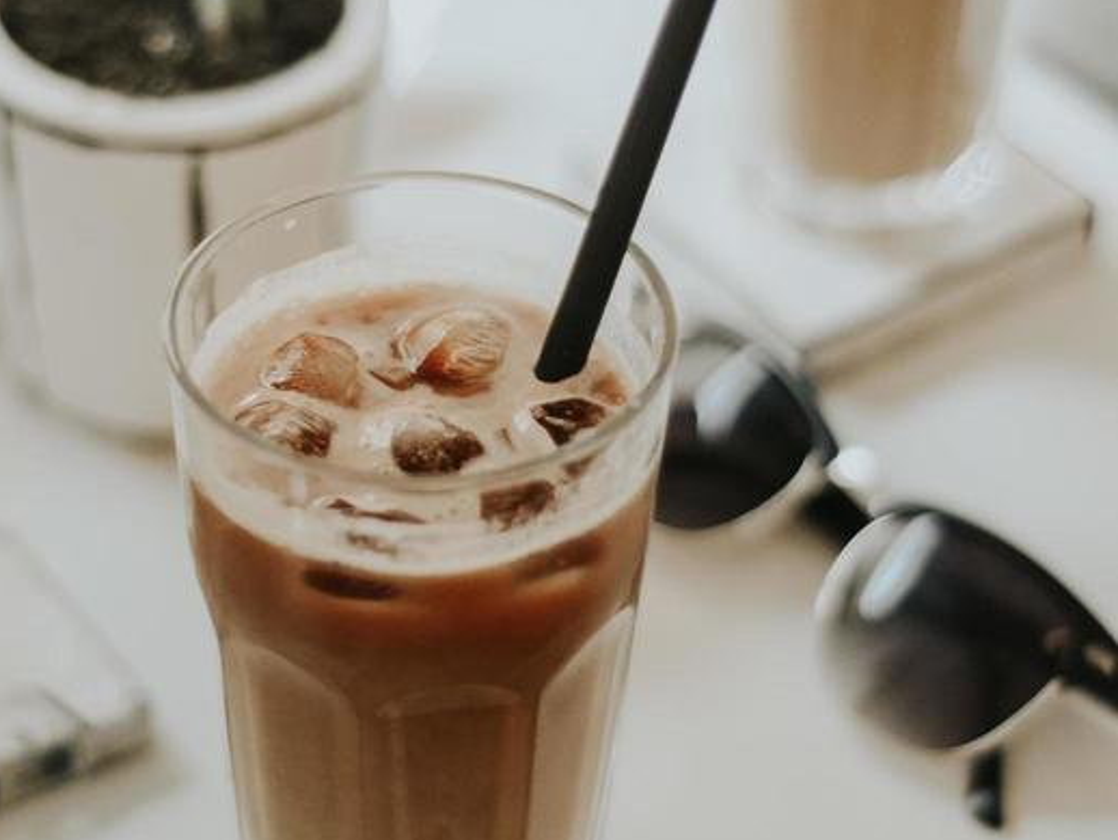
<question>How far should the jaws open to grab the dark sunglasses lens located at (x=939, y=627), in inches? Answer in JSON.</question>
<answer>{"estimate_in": 1.9}</answer>
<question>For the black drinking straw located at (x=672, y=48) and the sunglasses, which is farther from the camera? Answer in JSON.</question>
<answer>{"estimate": "sunglasses"}</answer>
